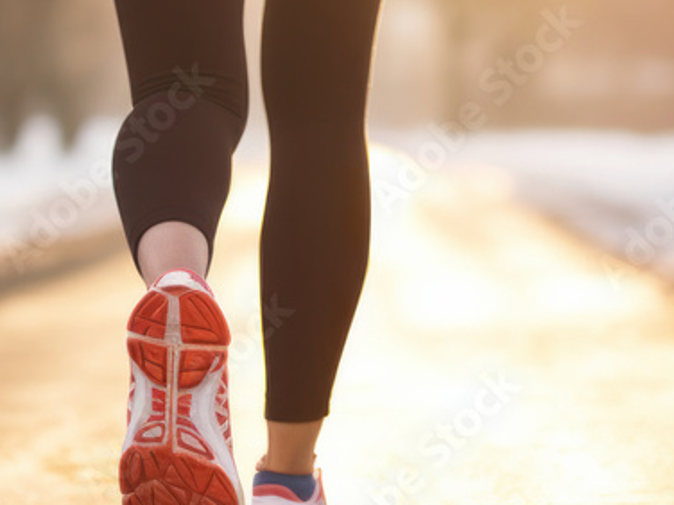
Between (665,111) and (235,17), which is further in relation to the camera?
(665,111)

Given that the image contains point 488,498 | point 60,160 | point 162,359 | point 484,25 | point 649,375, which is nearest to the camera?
point 162,359

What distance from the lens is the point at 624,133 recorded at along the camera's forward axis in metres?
54.2

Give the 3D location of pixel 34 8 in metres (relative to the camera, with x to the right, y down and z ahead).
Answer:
(-5.76, -4.66, 30.10)

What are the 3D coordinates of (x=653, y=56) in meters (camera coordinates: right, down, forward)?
(11.22, -6.98, 57.00)

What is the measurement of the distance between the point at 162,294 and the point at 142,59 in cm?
43

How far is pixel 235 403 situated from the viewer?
4.84m

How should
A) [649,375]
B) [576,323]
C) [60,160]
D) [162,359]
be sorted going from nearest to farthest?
[162,359]
[649,375]
[576,323]
[60,160]

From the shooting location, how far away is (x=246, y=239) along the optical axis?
42.7 feet

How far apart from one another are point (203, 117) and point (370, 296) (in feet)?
19.3

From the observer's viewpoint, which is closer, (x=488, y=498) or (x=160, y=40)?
(x=160, y=40)

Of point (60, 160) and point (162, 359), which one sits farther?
point (60, 160)

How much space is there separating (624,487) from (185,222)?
58.2 inches

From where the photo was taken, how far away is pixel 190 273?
7.61ft

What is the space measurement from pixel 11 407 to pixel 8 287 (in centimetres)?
456

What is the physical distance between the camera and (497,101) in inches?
2148

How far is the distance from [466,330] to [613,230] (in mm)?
7295

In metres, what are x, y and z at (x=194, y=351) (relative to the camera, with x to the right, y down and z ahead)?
(-0.20, 0.14, 2.26)

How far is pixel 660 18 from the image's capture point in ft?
184

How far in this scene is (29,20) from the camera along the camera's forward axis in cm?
3014

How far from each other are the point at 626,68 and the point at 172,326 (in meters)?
57.3

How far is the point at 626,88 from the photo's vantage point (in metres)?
57.9

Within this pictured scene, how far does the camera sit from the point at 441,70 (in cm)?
5358
